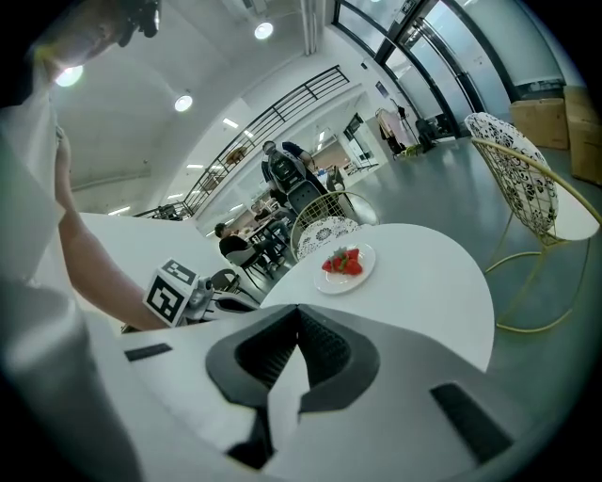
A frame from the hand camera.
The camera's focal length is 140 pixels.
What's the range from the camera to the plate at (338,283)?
266 millimetres

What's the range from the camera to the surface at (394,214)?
1780 millimetres

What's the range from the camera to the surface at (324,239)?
858 millimetres

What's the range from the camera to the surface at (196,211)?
4859 millimetres

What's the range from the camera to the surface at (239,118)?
3691 millimetres

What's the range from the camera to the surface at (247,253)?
2134 millimetres

